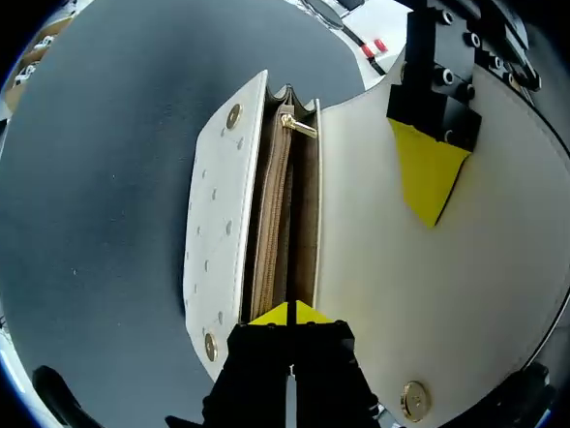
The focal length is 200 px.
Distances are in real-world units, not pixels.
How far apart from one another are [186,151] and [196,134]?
0.024 metres

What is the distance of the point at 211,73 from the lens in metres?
0.209

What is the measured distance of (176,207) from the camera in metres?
0.185

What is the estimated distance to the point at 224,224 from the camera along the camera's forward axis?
0.388 ft

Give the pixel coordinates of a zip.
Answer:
(271, 229)

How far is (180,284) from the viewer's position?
0.180m

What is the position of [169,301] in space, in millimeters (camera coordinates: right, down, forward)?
(-118, 87, 170)

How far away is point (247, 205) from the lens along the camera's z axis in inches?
4.14

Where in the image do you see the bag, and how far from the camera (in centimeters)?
(224, 229), 11.7 centimeters

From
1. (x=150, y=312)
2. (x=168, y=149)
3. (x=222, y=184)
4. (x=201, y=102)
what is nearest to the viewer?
(x=222, y=184)

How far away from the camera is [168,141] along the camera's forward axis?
0.180 m

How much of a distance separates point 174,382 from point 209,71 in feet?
1.271

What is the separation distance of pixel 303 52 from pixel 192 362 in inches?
21.38

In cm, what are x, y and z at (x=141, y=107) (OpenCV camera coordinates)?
(-15.4, -11.7, 15.8)

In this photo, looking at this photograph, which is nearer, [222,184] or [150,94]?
[222,184]

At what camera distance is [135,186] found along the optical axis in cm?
15.9

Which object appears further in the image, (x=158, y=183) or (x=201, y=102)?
(x=201, y=102)

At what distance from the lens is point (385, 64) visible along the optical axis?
8.049 feet

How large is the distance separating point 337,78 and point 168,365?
0.590 meters
